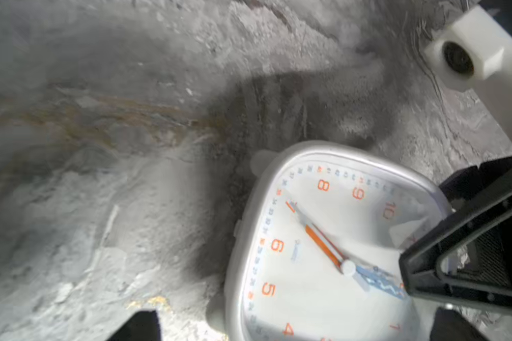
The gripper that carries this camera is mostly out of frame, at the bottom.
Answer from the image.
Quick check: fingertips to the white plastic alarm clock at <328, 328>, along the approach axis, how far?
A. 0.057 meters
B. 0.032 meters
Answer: B
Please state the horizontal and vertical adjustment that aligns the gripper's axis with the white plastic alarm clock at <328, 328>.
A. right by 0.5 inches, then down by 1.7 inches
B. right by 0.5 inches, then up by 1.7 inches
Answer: A
